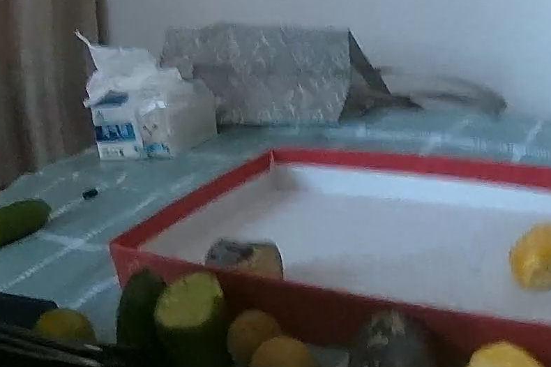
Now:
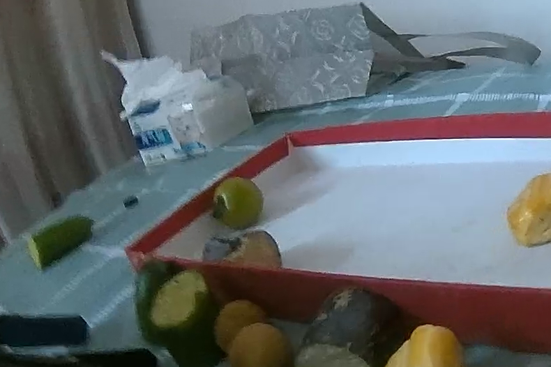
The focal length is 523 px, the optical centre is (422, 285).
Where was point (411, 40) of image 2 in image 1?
[382, 75]
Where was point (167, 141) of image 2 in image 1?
[129, 137]
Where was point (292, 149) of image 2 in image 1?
[274, 166]
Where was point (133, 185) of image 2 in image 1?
[90, 177]
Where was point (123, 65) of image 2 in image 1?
[98, 50]
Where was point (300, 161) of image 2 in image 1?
[279, 179]
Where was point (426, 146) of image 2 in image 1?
[415, 183]
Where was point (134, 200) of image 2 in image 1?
[94, 193]
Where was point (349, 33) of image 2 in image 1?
[330, 59]
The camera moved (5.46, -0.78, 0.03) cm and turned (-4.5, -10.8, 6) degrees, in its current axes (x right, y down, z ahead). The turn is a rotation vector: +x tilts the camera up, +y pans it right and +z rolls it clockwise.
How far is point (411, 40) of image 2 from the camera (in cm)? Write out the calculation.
Match in image 1: (382, 75)
Lens distortion: too large to triangulate
Estimated depth ≈ 63.6 cm
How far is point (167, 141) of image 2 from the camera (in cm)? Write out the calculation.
Match in image 1: (129, 137)
Lens distortion: too large to triangulate
Estimated depth ≈ 56.8 cm
